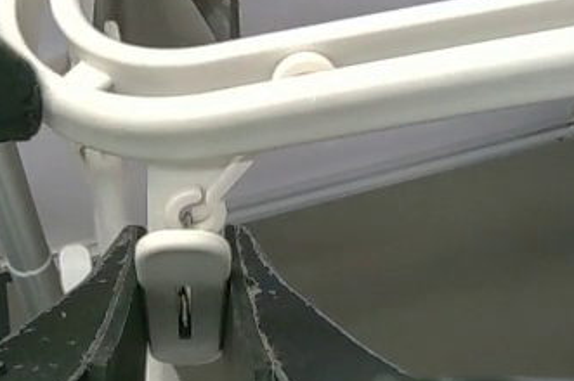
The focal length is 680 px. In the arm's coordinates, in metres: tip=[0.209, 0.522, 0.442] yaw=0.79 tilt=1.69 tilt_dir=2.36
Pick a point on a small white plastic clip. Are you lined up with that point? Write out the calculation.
Small white plastic clip: pixel (182, 307)
Spot straight below the gripper: (187, 239)
Offset right in the picture: about 0.001 m
Offset up in the picture: about -0.028 m
Picture right, in the arm's axes = (cos(yaw), sin(yaw)) = (cos(0.79), sin(0.79)) = (0.704, 0.710)
Picture up, in the arm's axes = (-sin(yaw), cos(yaw)) = (-0.710, 0.704)
Move = offset right * picture right + offset up * picture up = 0.001 * (0.704, 0.710) + (-0.028) * (-0.710, 0.704) = (0.021, -0.019) m
Target = tip + move = (0.209, 0.522) + (0.021, -0.019) = (0.230, 0.503) m
Length of the move = sqrt(0.021^2 + (-0.019)^2) = 0.028 m
Lined up (within 0.02 m)? 0.028 >= 0.02, so no
